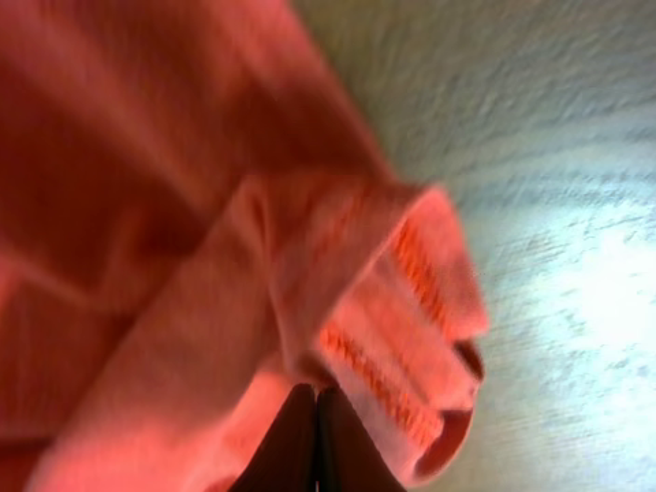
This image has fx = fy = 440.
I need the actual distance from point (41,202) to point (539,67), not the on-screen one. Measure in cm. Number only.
12.4
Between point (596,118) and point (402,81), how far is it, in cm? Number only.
4.5
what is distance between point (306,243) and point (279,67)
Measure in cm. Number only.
4.0
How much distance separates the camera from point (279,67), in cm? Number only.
9.9
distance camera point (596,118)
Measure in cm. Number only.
10.2
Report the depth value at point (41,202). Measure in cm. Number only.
11.1
